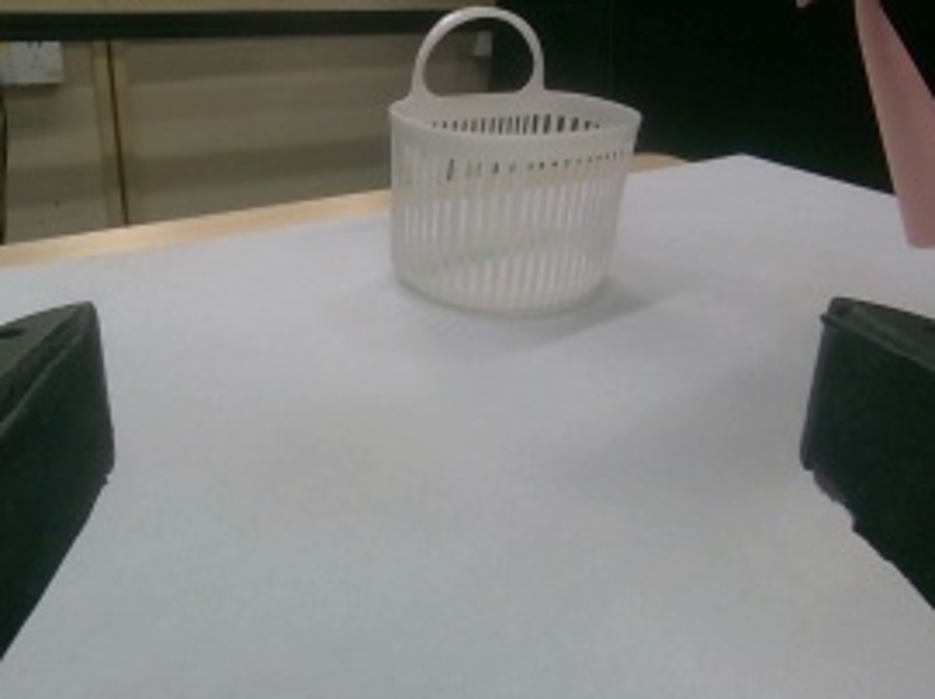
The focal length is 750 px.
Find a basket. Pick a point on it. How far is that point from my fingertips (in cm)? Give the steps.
Where the fingertips would meet: pixel (445, 334), depth ≈ 11.4 cm
Basket: pixel (510, 160), depth ≈ 34.7 cm
Forward = object depth - fingertip depth = 34.7 - 11.4 = 23.3 cm
Right of the fingertips ≈ 5.0 cm
Down from the fingertips ≈ -6.5 cm
Straight-line distance = √(forward² + right² + down²) = √(23.3² + 5.0² + (-6.5)²) = 24.7 cm
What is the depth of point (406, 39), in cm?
166.5
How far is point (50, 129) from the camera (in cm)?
138.3
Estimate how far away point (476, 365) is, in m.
0.34
